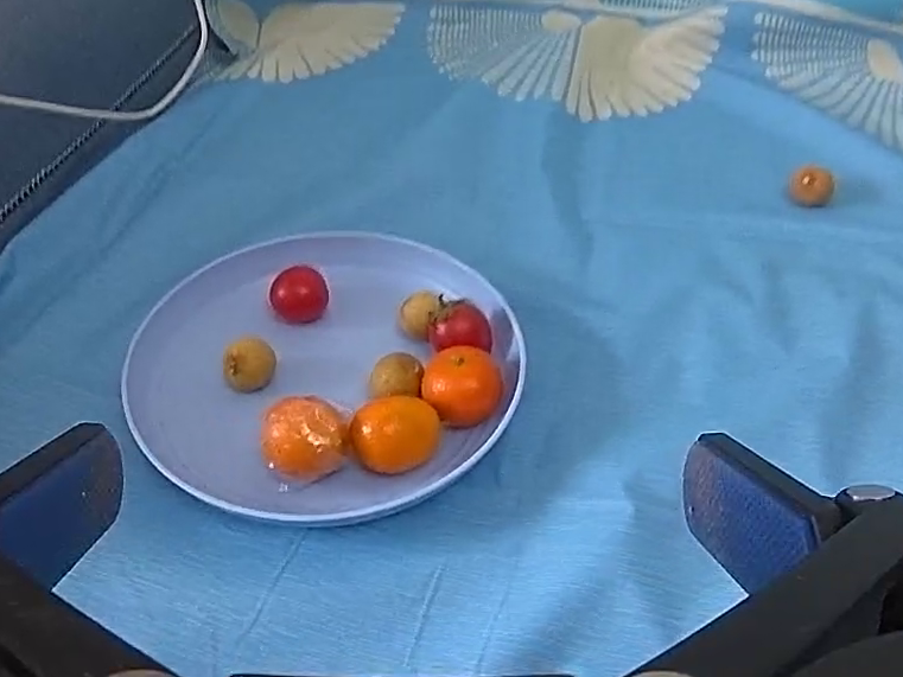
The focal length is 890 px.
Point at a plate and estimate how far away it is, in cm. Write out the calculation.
Position in the image: (198, 430)
Edges: (122, 378), (523, 378)
Size in the image = 523 - 122 = 401 px
Real size ≈ 19.5 cm
Distance = focal length · real size / size in the image = 890 · 19.5 / 401 = 43.3 cm
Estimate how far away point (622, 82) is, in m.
0.650
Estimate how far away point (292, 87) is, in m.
0.701
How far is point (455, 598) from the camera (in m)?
0.337
